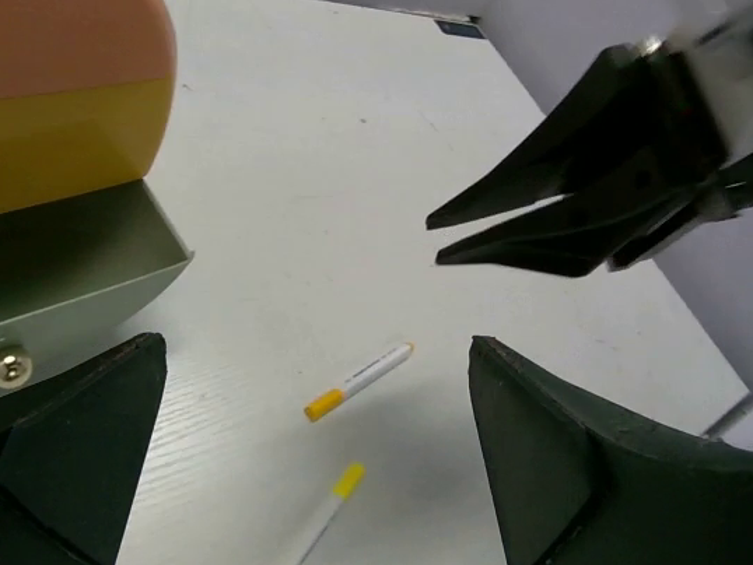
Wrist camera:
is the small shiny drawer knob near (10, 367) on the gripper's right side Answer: nope
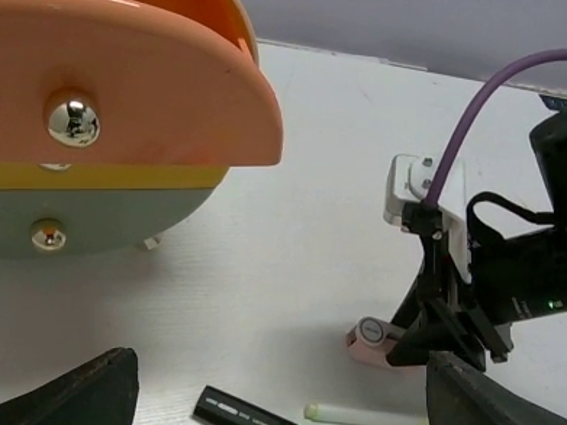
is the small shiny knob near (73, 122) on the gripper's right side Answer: nope
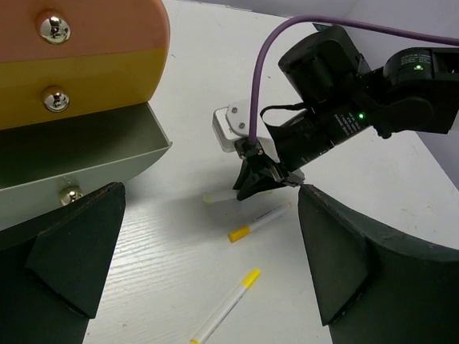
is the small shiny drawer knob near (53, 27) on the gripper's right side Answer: nope
